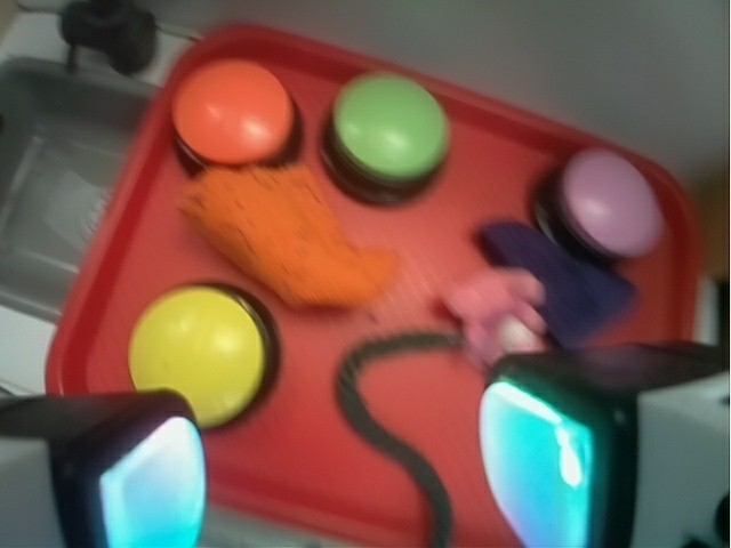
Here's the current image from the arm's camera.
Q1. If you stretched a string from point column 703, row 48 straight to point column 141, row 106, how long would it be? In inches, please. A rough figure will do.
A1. Close to 14 in.

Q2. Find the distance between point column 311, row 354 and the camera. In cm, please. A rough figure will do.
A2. I'd say 23 cm.

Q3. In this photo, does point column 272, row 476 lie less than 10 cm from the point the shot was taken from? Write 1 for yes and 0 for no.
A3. 0

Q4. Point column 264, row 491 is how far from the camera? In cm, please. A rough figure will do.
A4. 21 cm, roughly.

